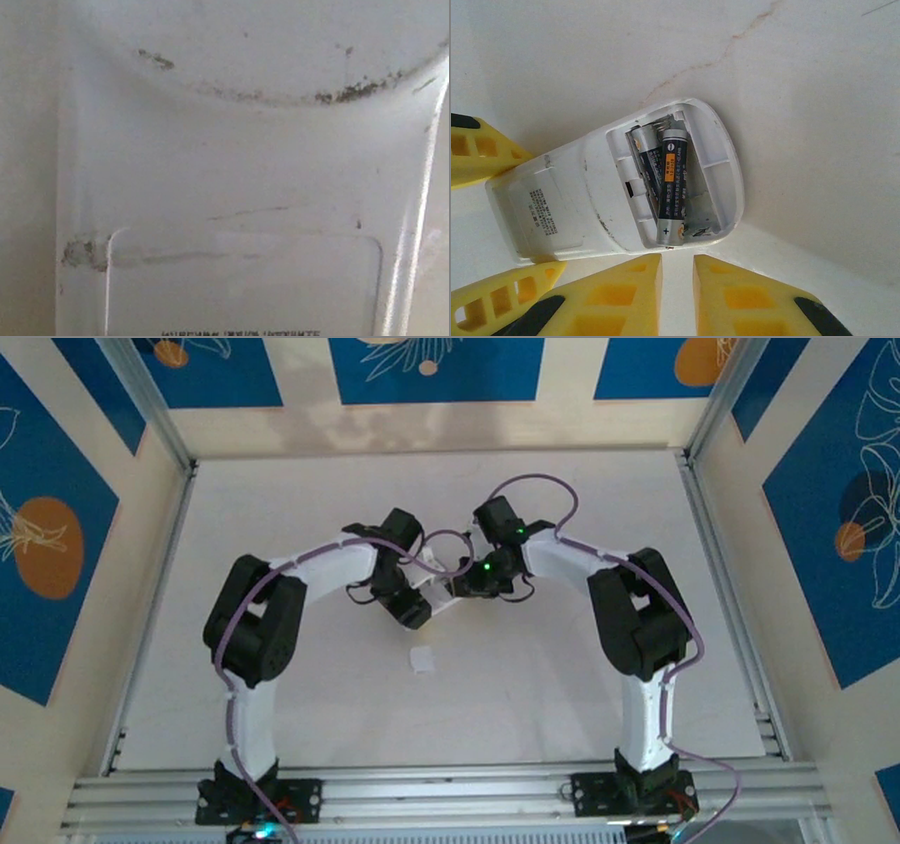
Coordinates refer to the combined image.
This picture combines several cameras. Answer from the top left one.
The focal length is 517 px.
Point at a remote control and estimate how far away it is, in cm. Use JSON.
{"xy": [248, 209], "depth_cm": 7.1}
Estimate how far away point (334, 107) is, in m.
0.068
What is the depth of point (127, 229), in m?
0.069
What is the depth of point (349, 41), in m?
0.066
